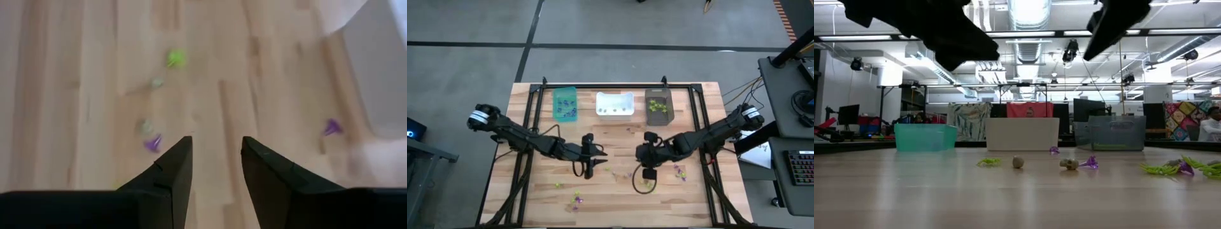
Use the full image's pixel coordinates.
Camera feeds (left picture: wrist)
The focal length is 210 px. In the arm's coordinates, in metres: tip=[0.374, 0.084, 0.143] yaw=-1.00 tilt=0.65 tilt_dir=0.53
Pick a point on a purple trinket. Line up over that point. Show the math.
Purple trinket: pixel (153, 144)
Spot straight below the gripper: (207, 163)
Offset right in the picture ~ -0.066 m
Offset up in the picture ~ 0.021 m
Picture right, in the arm's axes = (cos(yaw), sin(yaw)) = (cos(-1.00), sin(-1.00)) = (0.540, -0.841)
Picture up, in the arm's axes = (-sin(yaw), cos(yaw)) = (0.841, 0.540)
Move = offset right * picture right + offset up * picture up = -0.066 * (0.540, -0.841) + 0.021 * (0.841, 0.540) = (-0.018, 0.067) m
Goal = tip + move = (0.374, 0.084) + (-0.018, 0.067) = (0.356, 0.151) m
Distance to move = sqrt((-0.018)**2 + 0.067**2) = 0.069 m
Lined up before moving (within 0.02 m)? 0.069 >= 0.02, so no
